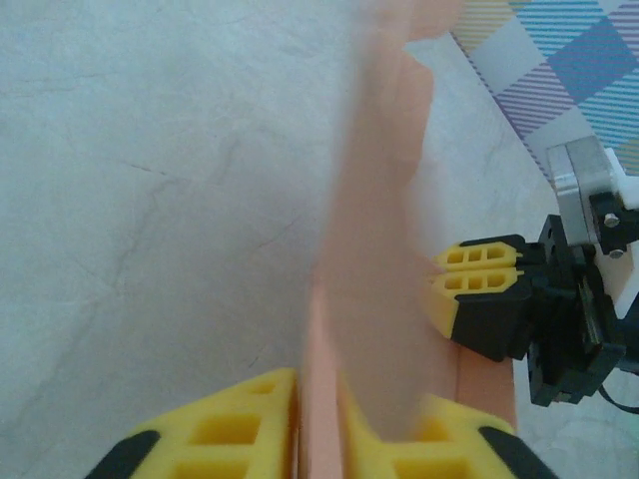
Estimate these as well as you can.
| nearer item, the spot at pixel (482, 279) vs the spot at pixel (182, 427) | The spot at pixel (182, 427) |
| the spot at pixel (517, 463)–the spot at pixel (482, 279) distance | 0.179 meters |
| the spot at pixel (624, 330) distance from viewpoint | 0.198 meters |
